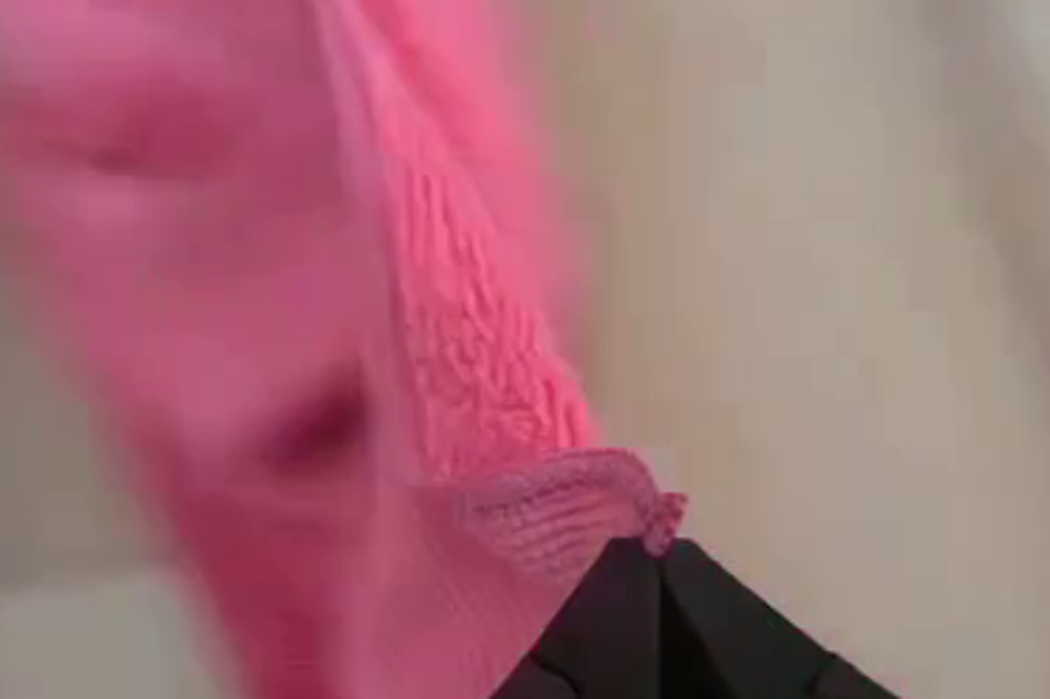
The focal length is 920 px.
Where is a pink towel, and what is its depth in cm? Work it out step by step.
Location: (250, 148)
Edge pixels: (90, 386), (553, 226)
Apparent span = sqrt((553 - 90)**2 + (386 - 226)**2) = 490 px
Physical span ~ 11.1 cm
Distance = focal length * physical span / apparent span = 920 * 11.1 / 490 = 20.8 cm
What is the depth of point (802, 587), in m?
0.204
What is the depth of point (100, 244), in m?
0.208
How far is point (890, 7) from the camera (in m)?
0.253
